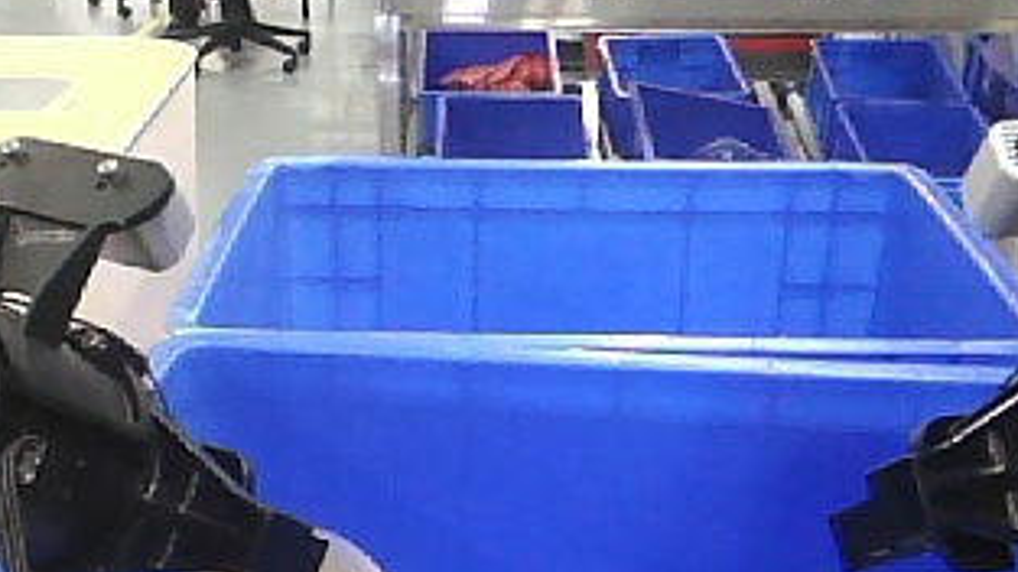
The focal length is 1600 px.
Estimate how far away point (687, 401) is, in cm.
72.1
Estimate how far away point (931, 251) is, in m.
0.925
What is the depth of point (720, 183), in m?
1.020
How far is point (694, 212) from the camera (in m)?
1.030
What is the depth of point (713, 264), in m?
1.040
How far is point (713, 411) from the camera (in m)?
0.720
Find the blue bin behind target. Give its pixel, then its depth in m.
(307, 245), 1.053 m
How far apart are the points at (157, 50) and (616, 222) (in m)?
0.322
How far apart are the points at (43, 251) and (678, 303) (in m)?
0.672
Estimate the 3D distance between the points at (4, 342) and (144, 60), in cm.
68.7
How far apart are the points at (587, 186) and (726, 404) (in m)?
0.353
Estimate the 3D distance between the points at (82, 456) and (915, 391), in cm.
41.2
